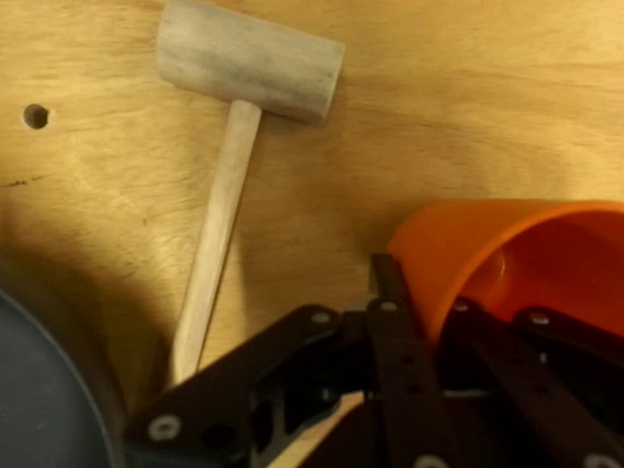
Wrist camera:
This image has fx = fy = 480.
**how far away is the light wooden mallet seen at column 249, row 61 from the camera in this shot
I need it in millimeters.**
Approx. 162 mm

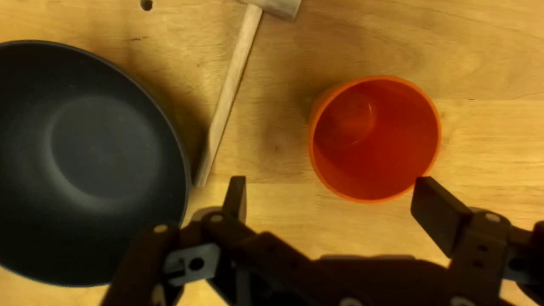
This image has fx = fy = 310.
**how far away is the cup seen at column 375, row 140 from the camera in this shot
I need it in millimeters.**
Approx. 252 mm

